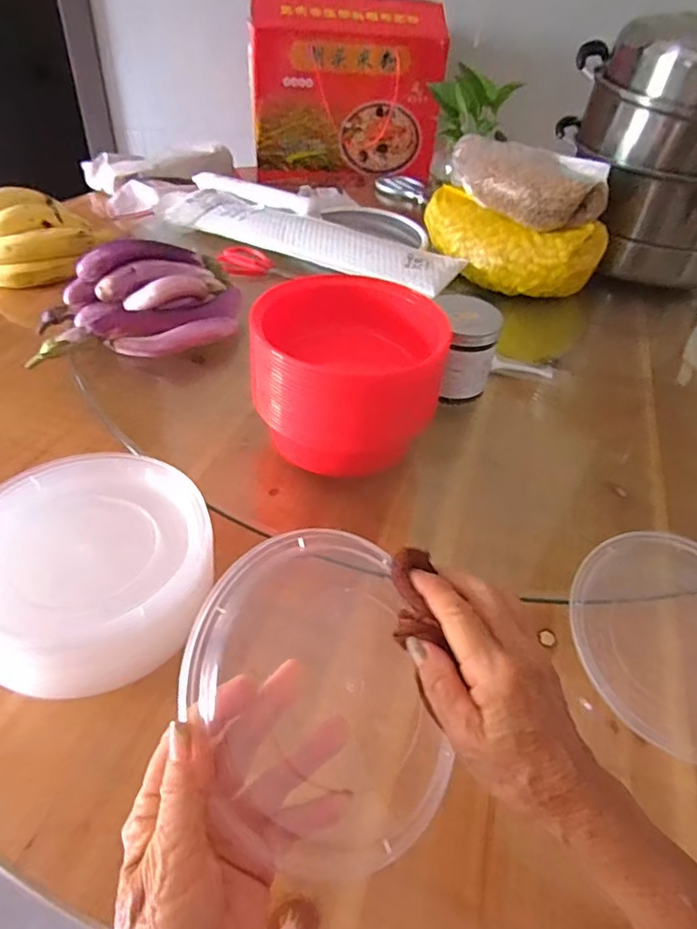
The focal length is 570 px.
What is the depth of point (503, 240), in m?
0.785
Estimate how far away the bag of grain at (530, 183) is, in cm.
79.4
